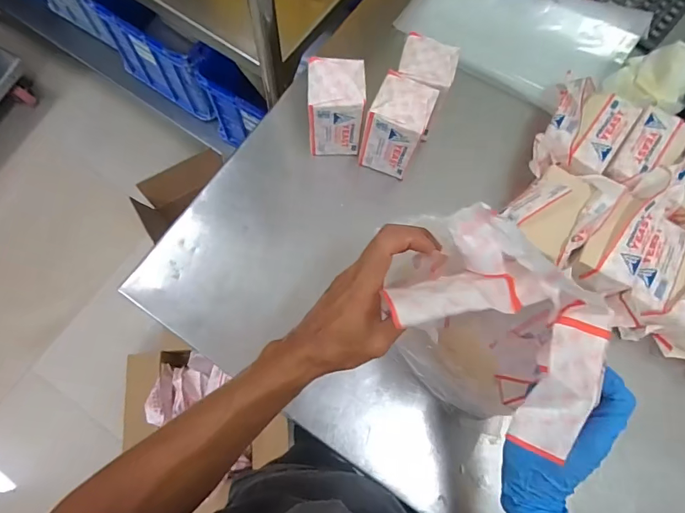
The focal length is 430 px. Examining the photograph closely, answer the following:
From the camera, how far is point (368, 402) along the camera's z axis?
1.736ft

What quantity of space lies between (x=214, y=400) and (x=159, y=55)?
1118mm

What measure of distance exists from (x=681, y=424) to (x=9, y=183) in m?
2.103

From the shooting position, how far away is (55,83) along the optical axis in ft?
5.911

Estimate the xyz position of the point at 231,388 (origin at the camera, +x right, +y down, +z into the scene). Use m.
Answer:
(-0.090, 0.107, 0.348)

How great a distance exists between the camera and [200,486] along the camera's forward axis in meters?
0.333

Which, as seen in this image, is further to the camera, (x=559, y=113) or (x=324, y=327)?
(x=559, y=113)

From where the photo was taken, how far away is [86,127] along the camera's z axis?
1890 millimetres

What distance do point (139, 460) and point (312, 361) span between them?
0.152 meters

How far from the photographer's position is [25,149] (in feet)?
5.473

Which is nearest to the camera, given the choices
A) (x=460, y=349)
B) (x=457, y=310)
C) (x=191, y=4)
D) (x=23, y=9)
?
(x=457, y=310)

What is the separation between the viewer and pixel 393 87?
51.4cm

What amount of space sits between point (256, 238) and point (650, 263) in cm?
48.8

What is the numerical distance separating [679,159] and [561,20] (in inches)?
11.65

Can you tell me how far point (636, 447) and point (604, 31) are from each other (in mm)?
606

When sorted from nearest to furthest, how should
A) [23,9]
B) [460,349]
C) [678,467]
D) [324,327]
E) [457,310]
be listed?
[457,310], [324,327], [460,349], [678,467], [23,9]

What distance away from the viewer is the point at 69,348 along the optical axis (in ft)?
4.639

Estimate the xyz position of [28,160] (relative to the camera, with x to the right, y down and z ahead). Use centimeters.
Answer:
(-123.9, -37.9, 168.6)

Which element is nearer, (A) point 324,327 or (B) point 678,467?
(A) point 324,327

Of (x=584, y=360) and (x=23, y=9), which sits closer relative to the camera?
(x=584, y=360)

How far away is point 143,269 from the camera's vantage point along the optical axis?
568 millimetres

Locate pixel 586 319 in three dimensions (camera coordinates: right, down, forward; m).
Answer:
(0.159, 0.041, 0.286)

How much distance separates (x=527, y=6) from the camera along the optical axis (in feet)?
2.297
